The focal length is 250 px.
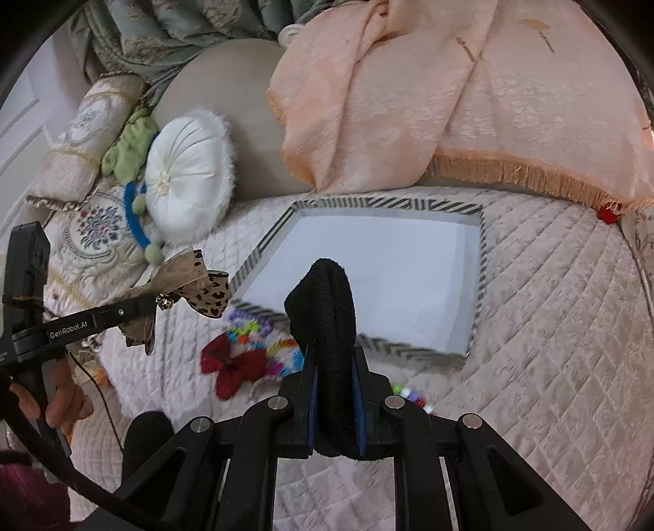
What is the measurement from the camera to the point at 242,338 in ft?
1.046

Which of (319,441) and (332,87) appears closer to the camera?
(319,441)

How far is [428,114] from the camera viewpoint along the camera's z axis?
29.9 cm

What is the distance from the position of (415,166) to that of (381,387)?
0.404m

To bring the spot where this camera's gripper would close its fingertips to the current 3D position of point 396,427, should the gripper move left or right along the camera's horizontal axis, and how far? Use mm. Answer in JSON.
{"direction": "right", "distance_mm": 19}

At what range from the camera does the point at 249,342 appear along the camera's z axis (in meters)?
0.317

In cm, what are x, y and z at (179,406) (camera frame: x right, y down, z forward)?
(-21.1, 16.5, 28.5)

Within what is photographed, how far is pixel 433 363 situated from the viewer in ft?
0.734

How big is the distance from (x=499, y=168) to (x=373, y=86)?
0.254 m

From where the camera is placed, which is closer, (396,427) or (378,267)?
(396,427)

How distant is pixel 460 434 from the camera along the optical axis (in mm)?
57

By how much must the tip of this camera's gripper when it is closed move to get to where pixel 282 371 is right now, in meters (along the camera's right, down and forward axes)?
(-0.053, 0.056, 0.142)

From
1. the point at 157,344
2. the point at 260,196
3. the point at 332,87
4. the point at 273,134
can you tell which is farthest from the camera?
the point at 260,196

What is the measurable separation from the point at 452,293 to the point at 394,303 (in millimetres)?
69

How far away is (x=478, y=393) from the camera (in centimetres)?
19.0

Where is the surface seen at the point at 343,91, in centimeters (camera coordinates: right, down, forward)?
(2.7, -35.5, 34.9)

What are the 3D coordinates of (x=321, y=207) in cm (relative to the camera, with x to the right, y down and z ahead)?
(-1.3, -14.7, 43.5)

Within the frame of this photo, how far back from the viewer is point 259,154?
562 mm

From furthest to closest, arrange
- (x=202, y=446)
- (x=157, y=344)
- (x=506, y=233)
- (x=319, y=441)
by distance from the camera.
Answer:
(x=157, y=344) > (x=506, y=233) > (x=319, y=441) > (x=202, y=446)

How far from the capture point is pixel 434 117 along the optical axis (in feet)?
0.971

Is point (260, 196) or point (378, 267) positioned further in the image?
point (260, 196)

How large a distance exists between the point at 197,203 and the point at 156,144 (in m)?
0.270

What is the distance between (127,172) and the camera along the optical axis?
1.955 ft

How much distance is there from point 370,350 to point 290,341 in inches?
3.76

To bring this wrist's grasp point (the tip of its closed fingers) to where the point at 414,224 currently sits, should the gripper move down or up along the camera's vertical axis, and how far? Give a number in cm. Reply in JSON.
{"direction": "up", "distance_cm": 13.5}

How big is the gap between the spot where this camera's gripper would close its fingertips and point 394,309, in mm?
167

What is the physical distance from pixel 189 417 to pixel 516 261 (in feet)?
1.553
